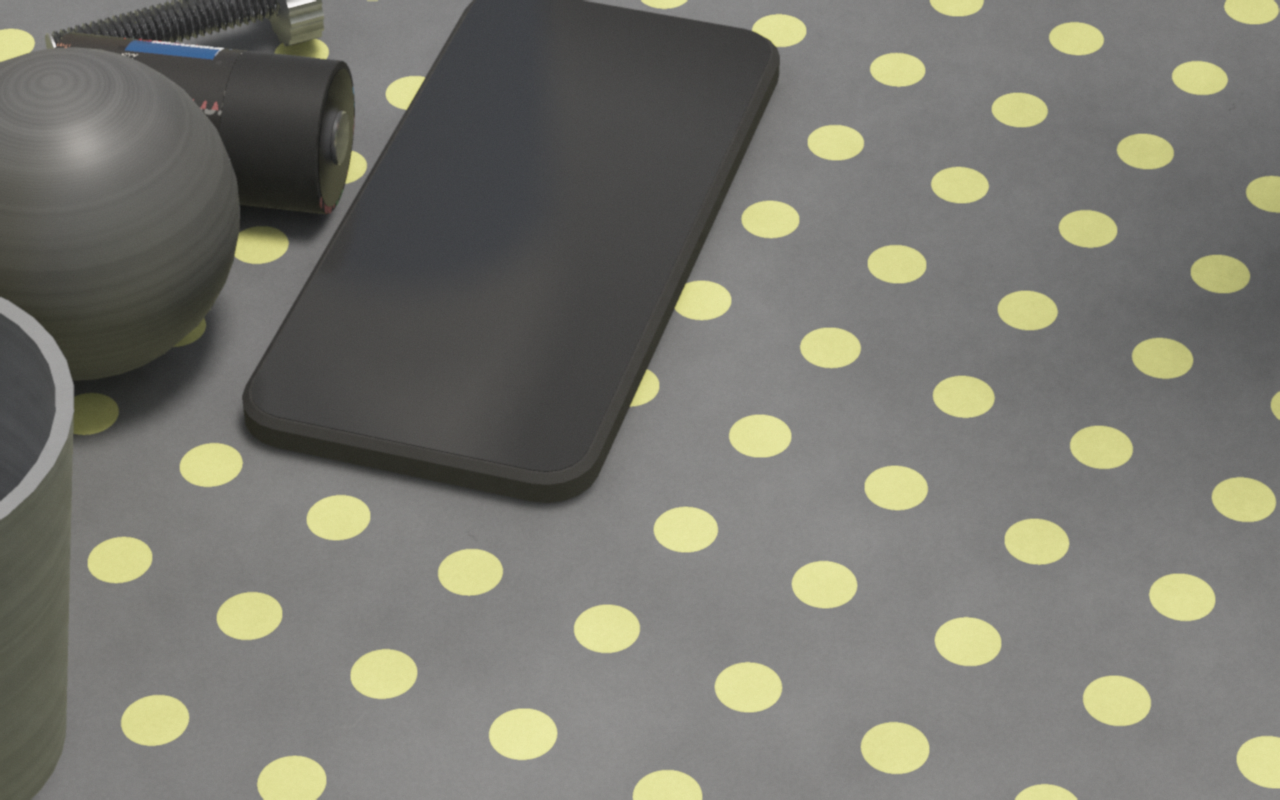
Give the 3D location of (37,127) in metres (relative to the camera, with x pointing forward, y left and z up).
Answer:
(0.647, 0.116, 0.052)

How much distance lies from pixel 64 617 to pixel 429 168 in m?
0.17

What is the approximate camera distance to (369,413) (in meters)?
0.67

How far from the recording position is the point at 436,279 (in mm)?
699

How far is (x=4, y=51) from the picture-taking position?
772 mm

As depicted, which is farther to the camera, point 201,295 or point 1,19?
point 1,19

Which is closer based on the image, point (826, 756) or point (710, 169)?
point (826, 756)

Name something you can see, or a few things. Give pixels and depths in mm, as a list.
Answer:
- phone (517, 248): 706 mm

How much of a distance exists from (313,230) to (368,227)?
0.058 ft

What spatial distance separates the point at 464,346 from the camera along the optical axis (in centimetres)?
68.4

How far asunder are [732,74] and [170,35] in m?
0.13

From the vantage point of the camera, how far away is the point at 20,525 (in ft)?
1.81

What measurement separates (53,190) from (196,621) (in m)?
0.09

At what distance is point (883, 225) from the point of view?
2.373 ft

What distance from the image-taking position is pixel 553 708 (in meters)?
0.62

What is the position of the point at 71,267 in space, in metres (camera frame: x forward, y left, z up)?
(0.645, 0.109, 0.025)

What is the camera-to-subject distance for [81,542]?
65.5 cm

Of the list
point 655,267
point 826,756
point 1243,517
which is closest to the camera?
point 826,756
